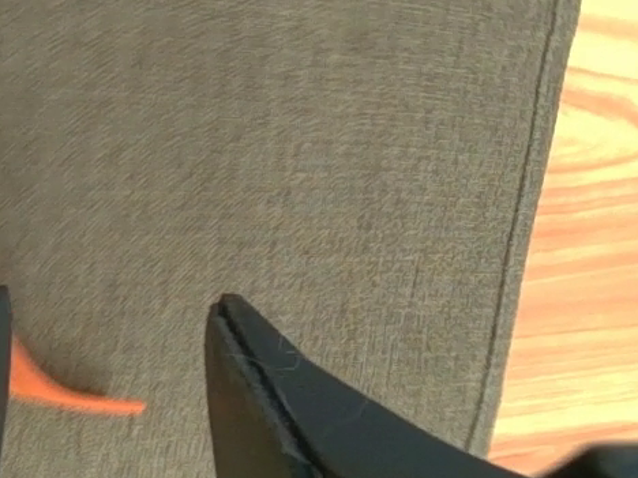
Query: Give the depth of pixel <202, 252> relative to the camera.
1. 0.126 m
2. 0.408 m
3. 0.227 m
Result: 3
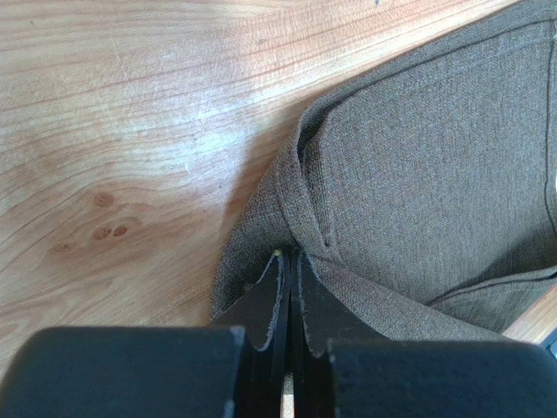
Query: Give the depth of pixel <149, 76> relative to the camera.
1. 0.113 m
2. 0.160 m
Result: 1
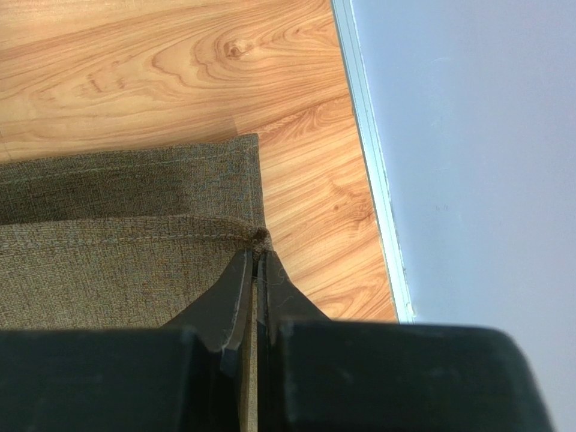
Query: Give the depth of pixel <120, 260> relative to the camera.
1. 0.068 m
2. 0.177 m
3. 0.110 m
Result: 2
